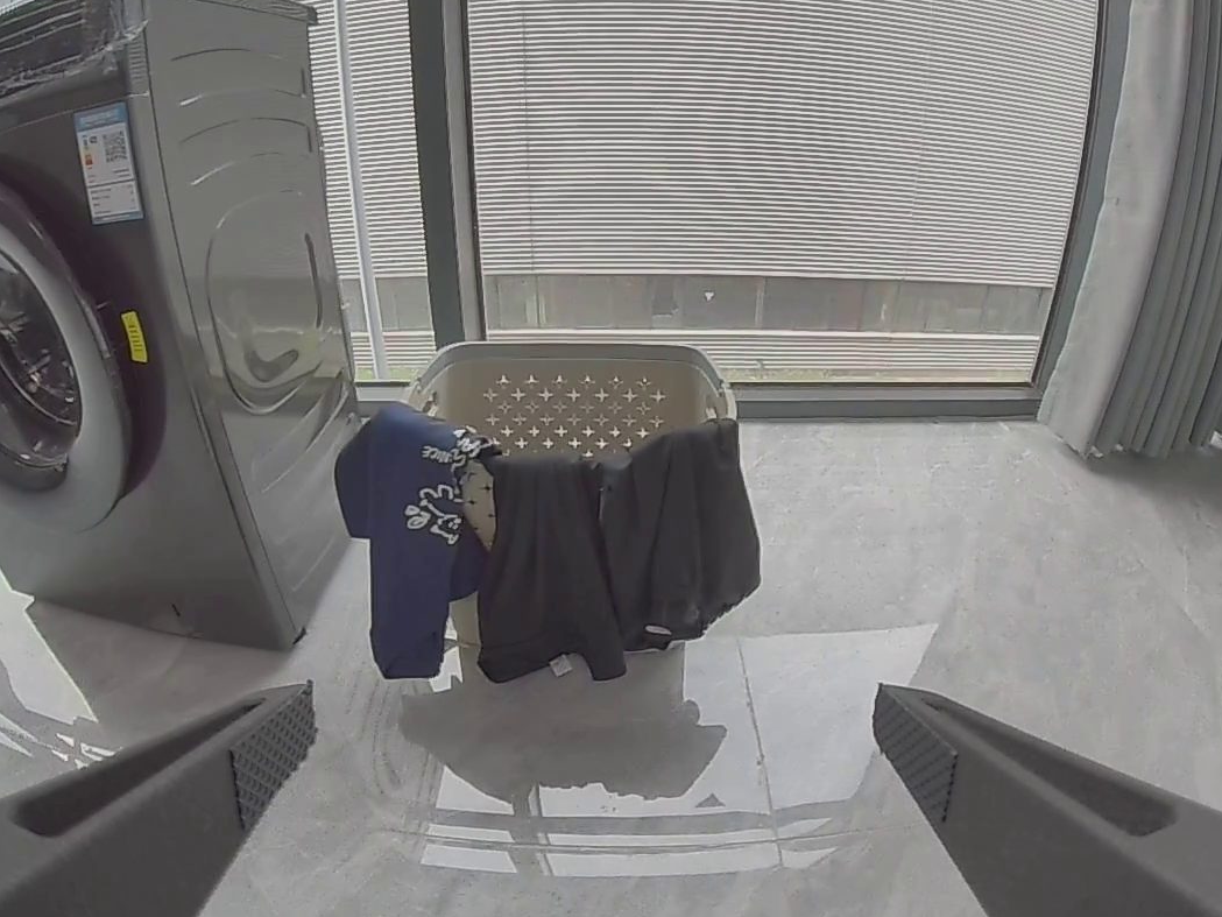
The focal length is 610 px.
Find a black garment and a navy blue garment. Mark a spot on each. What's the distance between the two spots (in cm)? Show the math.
Black garment: pixel (682, 540), depth ≈ 61.6 cm
Navy blue garment: pixel (402, 465), depth ≈ 61.8 cm
Difference in the image plane ≈ 30.1 cm
Depth difference = 61.8 − 61.6 = 0.2 cm
Total distance = √(difference in the image plane² + depth difference²) = √(30.1² + 0.2²) = 30.1 cm
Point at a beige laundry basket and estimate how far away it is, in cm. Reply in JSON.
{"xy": [572, 397], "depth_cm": 87.5}
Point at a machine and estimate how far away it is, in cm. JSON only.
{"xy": [91, 185], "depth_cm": 47.3}
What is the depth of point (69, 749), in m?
0.571
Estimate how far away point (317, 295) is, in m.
0.842
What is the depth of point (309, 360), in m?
0.823
